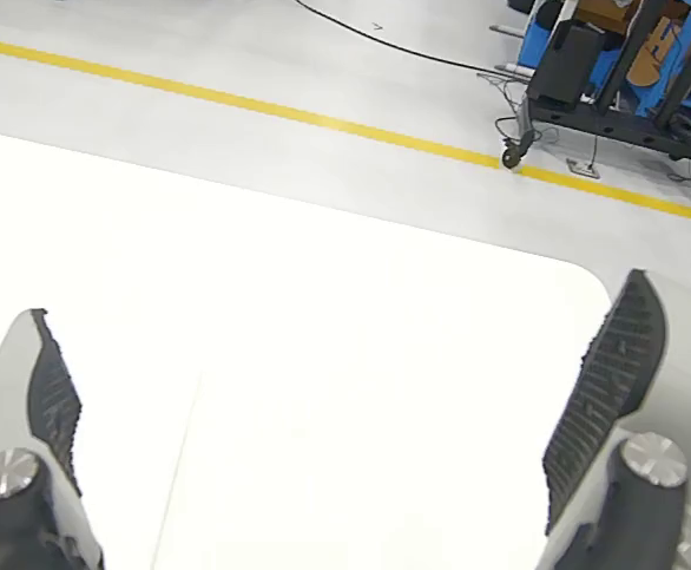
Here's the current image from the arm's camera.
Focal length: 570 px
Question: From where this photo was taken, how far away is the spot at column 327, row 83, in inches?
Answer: 94.2 inches from the camera.

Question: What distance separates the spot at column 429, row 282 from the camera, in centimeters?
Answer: I'd estimate 46.3 centimeters.

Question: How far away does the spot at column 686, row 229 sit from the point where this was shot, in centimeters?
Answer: That's 209.7 centimeters.

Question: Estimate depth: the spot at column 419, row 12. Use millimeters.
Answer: 3332 millimeters from the camera.

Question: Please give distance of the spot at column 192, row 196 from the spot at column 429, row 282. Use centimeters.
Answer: Roughly 21.3 centimeters.

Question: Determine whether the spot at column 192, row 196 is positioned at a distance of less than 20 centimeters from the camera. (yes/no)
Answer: no

